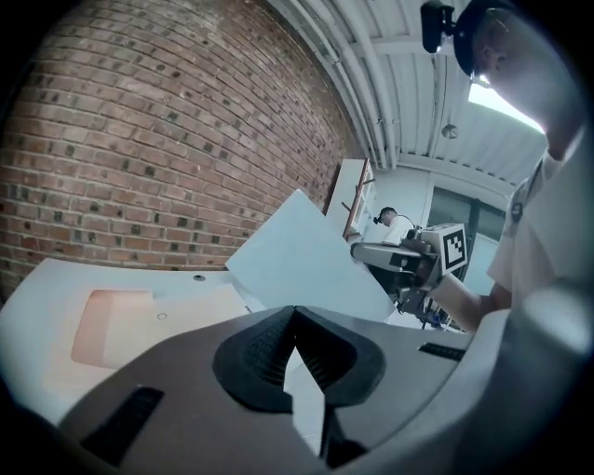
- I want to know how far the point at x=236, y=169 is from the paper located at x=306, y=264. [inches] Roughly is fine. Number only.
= 26
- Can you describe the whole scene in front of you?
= I'm looking past my dark gripper fingers at a white table with a pinkish rectangular item and a large pale sheet or panel on it, next to a brick wall. On the right, a person in a cap and a light shirt stands close by, near a device with a black-and-white square marker. Another person in light clothing is further back, under a white ceiling with pipes.
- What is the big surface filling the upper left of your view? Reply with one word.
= Wall
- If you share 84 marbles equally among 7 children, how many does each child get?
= Each child gets 12 marbles.
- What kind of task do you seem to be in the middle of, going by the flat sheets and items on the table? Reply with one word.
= Sorting
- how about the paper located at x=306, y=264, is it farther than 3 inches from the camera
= yes
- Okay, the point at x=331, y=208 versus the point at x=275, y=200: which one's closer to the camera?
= point at x=275, y=200
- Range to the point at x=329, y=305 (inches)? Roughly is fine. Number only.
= 8
